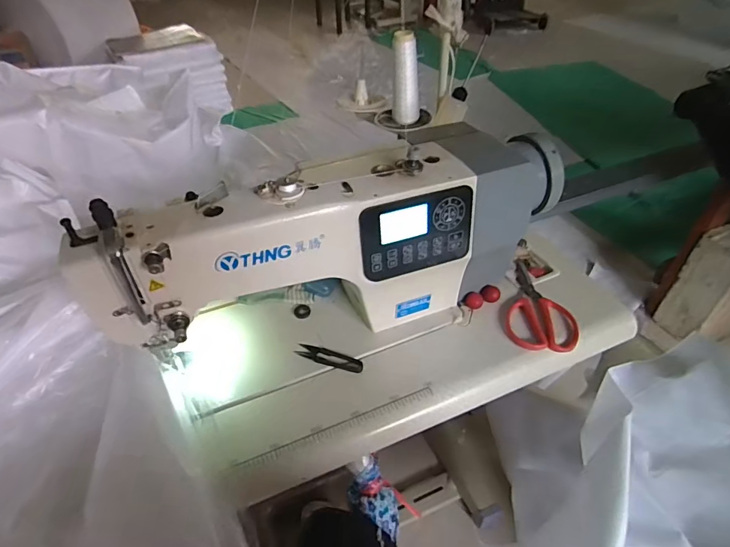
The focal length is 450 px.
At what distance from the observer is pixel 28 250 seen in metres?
0.650

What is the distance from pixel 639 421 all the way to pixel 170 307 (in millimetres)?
864

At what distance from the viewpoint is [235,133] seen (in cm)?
182.8

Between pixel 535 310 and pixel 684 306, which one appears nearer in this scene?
pixel 535 310

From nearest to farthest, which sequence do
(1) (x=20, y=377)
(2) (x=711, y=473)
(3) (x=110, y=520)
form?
(3) (x=110, y=520), (1) (x=20, y=377), (2) (x=711, y=473)

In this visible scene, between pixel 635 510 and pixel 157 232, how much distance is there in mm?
764

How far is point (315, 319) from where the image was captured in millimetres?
674

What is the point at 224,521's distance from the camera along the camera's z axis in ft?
1.596

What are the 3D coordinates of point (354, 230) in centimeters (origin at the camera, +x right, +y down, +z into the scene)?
(-1.3, -5.0, 51.8)

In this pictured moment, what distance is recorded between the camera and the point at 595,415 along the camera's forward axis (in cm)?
67.5

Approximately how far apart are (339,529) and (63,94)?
1.377m

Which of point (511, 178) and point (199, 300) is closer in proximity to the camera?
point (199, 300)

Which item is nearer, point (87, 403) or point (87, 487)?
point (87, 487)

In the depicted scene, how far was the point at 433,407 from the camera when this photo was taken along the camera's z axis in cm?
57.2

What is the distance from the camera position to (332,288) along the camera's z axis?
705 millimetres

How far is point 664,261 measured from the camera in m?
1.586

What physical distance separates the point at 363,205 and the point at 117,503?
16.34 inches

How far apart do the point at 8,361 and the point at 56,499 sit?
0.176 m

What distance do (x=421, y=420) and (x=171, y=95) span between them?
878mm

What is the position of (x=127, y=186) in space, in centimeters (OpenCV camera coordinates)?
(-50.5, -18.4, 95.0)

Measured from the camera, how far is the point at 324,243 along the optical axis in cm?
51.5

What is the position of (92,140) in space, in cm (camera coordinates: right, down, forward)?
(-55.4, -27.0, 90.8)

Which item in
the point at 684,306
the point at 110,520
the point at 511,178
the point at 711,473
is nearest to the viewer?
the point at 110,520
